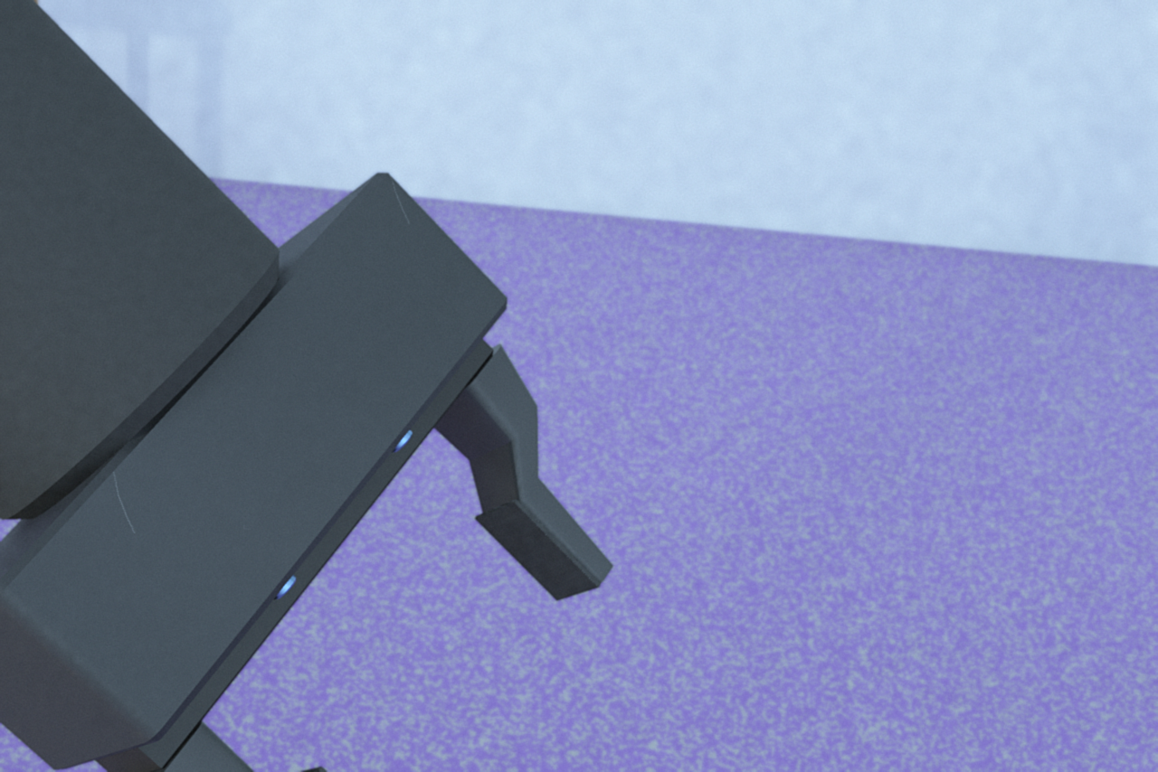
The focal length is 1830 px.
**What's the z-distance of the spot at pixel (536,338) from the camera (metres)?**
around 2.477 m

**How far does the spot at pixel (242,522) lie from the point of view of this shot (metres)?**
around 0.281 m

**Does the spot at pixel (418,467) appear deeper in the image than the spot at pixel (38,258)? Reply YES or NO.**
YES

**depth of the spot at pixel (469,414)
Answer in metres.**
around 0.332 m

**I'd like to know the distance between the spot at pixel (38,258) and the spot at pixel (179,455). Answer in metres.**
around 0.036 m

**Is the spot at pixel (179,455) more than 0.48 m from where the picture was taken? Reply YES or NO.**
NO

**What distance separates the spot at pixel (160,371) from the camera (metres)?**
around 0.273 m

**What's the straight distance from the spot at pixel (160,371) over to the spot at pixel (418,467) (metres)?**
around 1.895 m

